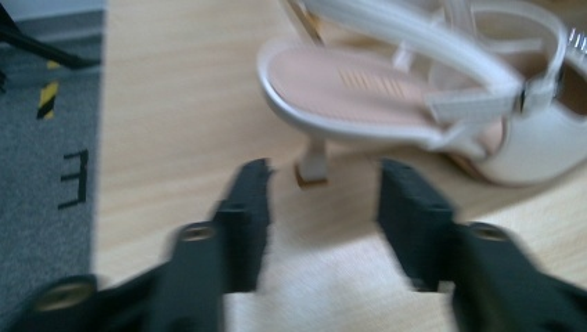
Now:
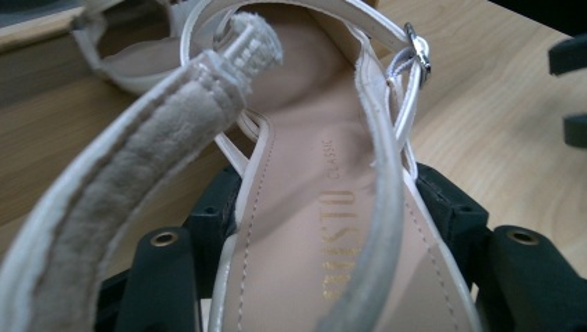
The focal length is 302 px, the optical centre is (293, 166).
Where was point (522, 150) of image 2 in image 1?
out of view
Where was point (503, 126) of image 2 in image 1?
out of view
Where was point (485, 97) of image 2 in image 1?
out of view
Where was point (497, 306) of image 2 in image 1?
on the gripper
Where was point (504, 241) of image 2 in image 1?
on the gripper
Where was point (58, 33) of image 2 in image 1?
out of view
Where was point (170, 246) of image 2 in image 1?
on the gripper
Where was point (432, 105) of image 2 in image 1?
out of view
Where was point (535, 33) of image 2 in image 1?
out of view
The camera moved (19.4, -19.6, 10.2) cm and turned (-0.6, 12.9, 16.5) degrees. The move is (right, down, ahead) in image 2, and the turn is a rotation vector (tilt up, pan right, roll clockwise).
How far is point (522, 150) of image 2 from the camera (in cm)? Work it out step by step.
Match in image 1: out of view, so can't triangulate
Estimated depth: about 23.2 cm
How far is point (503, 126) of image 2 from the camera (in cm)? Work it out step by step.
Match in image 1: out of view, so can't triangulate
Estimated depth: about 24.7 cm
